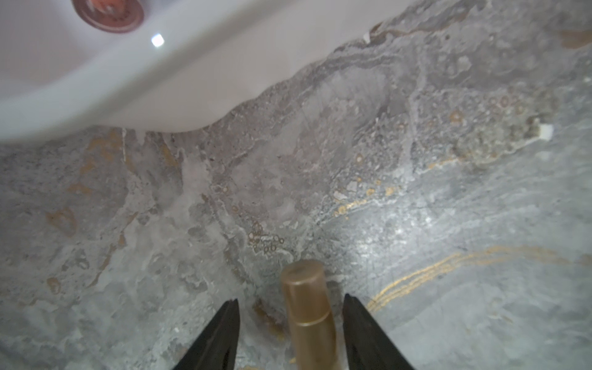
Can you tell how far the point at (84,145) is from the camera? approx. 9.8 cm
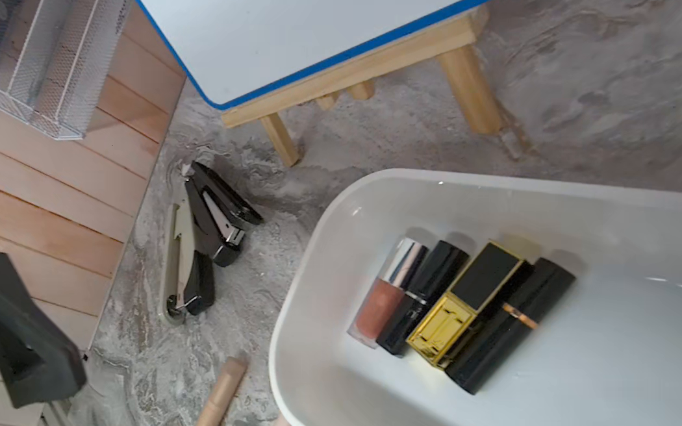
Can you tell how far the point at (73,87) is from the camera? approx. 55.8 cm
